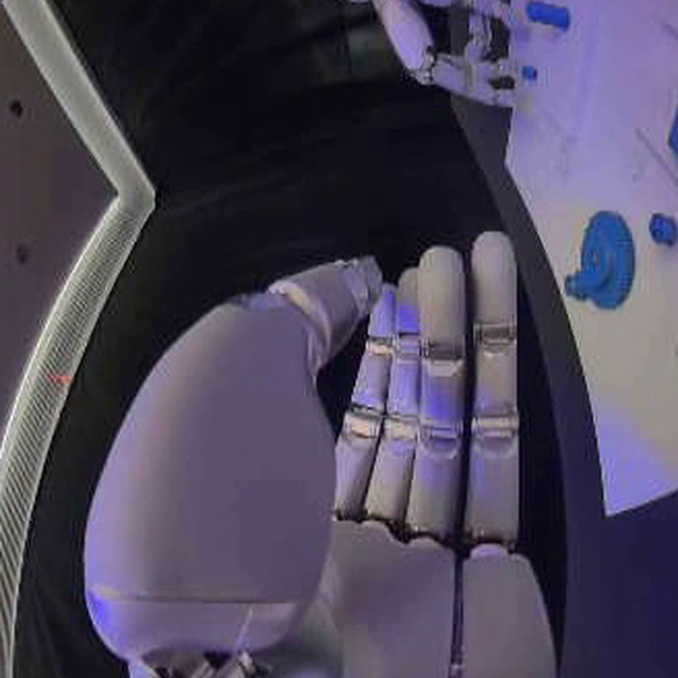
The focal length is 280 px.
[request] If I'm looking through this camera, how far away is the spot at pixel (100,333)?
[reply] 84.6 centimetres
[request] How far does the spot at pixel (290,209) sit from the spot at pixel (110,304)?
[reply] 81.1 centimetres
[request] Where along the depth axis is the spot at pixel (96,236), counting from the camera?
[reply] 88.8 centimetres
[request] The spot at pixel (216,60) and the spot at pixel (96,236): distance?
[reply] 76.3 centimetres
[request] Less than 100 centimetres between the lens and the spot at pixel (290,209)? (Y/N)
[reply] Y
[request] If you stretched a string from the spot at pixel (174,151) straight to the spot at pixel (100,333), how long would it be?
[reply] 69.3 centimetres
